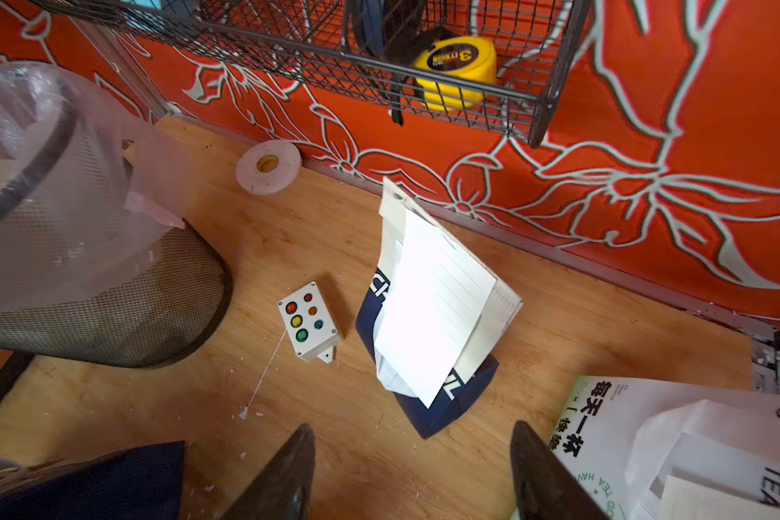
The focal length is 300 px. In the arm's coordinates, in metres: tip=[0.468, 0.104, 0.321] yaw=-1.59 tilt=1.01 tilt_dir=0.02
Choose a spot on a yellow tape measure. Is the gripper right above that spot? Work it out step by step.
Yellow tape measure: at (464, 57)
Going straight down, the gripper lands at: (430, 455)
Gap right in the picture ~ 0.031 m
Gap up in the picture ~ 0.211 m
Picture right, in the arm's axes = (cos(yaw), sin(yaw)) = (cos(-1.59), sin(-1.59)) = (-0.019, -1.000)
Picture up, in the arm's axes = (-sin(yaw), cos(yaw)) = (1.000, -0.019)
Move = gap right * picture right + gap up * picture up = 0.031 * (-0.019, -1.000) + 0.211 * (1.000, -0.019) = (0.210, -0.035) m
New position = tip + move = (0.468, 0.104) + (0.210, -0.035) = (0.678, 0.069) m
Length of the move = sqrt(0.210**2 + (-0.035)**2) = 0.213 m
Lined up (within 0.02 m)? 0.213 >= 0.02, so no
